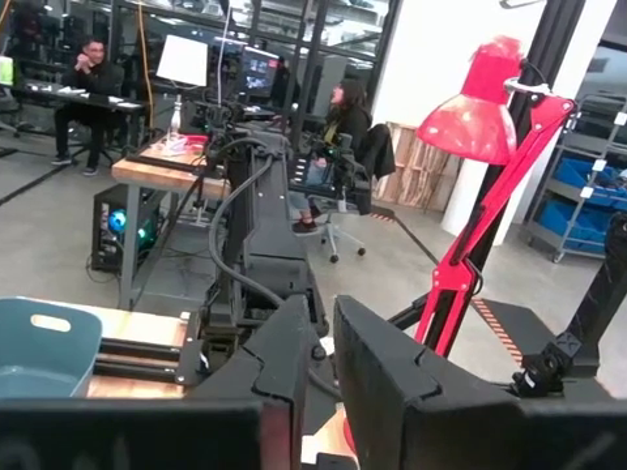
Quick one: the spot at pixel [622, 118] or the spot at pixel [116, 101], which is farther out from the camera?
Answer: spot at pixel [622, 118]
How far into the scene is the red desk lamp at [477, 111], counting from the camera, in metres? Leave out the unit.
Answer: 0.51
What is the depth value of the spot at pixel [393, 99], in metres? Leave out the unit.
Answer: 4.22
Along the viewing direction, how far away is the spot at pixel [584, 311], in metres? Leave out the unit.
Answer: 0.74
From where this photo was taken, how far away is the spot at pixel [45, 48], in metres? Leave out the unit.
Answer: 3.77
